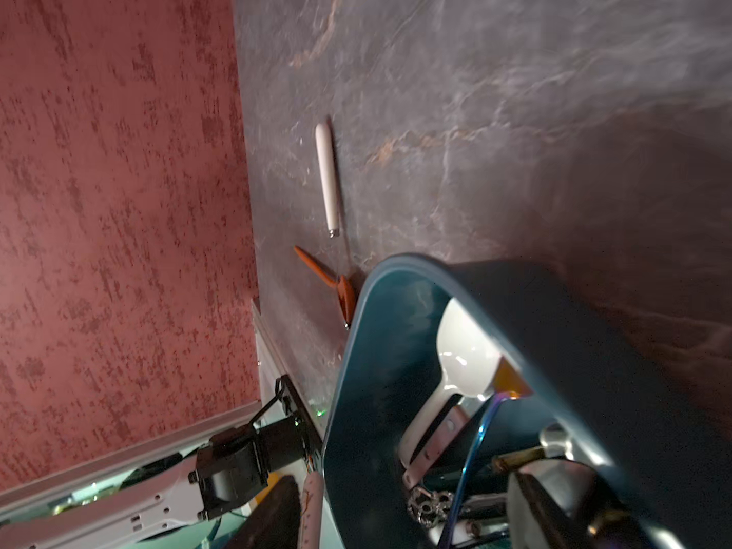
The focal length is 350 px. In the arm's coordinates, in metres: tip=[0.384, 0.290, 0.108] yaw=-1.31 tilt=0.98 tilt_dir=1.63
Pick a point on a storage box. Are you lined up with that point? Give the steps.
Storage box: pixel (663, 426)
Going straight down, the gripper lands at: (589, 391)
Offset right in the picture ~ 0.036 m
Offset up in the picture ~ 0.019 m (measured in the arm's xy plane; from this camera angle, the point appears below the landing spot)
Picture right, in the arm's axes = (cos(yaw), sin(yaw)) = (cos(-1.31), sin(-1.31)) = (0.258, -0.966)
Picture up, in the arm's axes = (-sin(yaw), cos(yaw)) = (0.966, 0.258)
Move = offset right * picture right + offset up * picture up = 0.036 * (0.258, -0.966) + 0.019 * (0.966, 0.258) = (0.028, -0.030) m
New position = tip + move = (0.384, 0.290) + (0.028, -0.030) = (0.412, 0.260) m
Length of the move = sqrt(0.028**2 + (-0.030)**2) = 0.041 m
Lined up (within 0.02 m)? 0.041 >= 0.02, so no
